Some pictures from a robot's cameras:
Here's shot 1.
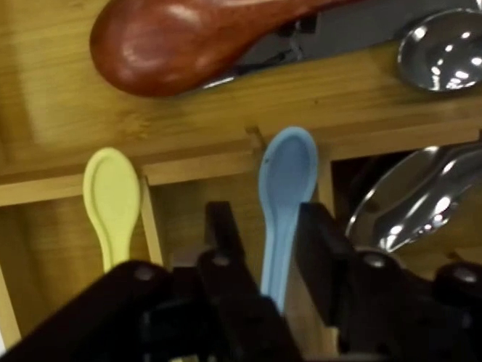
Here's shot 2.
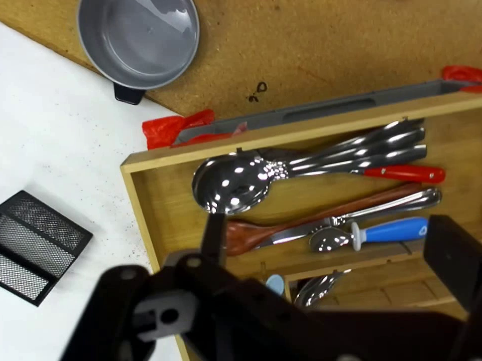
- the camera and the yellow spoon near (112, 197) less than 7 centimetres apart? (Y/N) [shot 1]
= N
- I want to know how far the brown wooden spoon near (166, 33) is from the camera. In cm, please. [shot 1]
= 17.9
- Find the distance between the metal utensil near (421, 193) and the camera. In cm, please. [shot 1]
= 19.3
